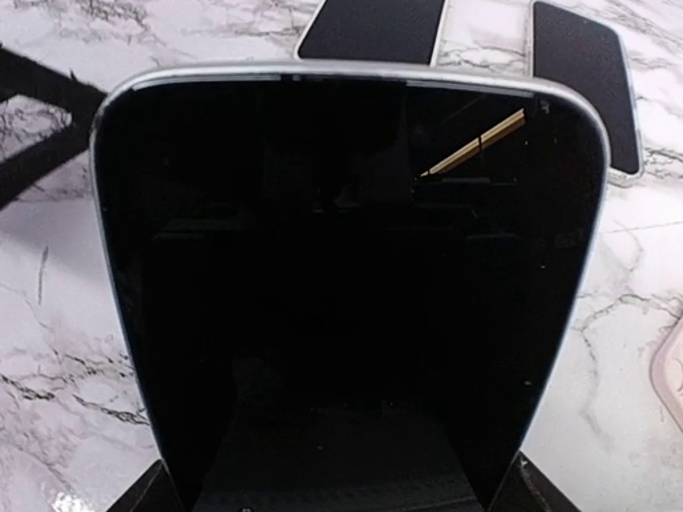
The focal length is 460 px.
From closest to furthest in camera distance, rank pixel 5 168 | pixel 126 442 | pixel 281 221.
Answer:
pixel 281 221, pixel 5 168, pixel 126 442

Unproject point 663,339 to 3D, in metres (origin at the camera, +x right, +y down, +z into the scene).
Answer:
(0.155, 0.041, 0.181)

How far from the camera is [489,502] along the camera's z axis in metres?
0.09

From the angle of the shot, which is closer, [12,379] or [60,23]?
[12,379]

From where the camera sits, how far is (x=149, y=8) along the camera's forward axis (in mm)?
263

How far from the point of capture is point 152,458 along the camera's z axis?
5.92 inches

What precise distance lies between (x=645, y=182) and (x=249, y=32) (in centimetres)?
25.1

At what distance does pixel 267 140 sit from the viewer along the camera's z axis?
0.191 ft

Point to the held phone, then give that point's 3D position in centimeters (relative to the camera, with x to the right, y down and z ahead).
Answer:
(348, 293), at (0.1, 0.6, 6.9)

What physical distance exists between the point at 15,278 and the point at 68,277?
1.22 inches

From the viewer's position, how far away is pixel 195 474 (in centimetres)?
8.3

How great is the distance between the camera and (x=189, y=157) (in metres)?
0.06

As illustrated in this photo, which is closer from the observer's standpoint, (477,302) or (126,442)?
(477,302)

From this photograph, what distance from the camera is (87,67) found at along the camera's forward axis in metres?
0.24

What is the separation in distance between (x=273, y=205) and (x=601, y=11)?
1.253 feet

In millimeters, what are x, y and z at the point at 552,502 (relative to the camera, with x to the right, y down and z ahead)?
(38, 45, 69)

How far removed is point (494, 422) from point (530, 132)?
5.4 centimetres

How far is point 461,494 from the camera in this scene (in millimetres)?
89
